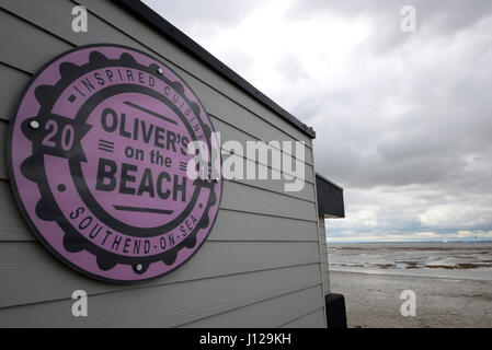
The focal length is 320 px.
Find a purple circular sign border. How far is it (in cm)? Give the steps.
Pixel: (55, 221)
Edges: (55, 57), (158, 276)
Apparent span = sqrt((158 - 55)^2 + (276 - 57)^2) = 242 px
Actual span: about 77.0 cm
Depth = focal length * actual span / apparent span = 320 * 77.0 / 242 = 101.8 cm
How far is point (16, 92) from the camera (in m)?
1.096
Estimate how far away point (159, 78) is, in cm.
152.9
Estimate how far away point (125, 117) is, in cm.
136.0
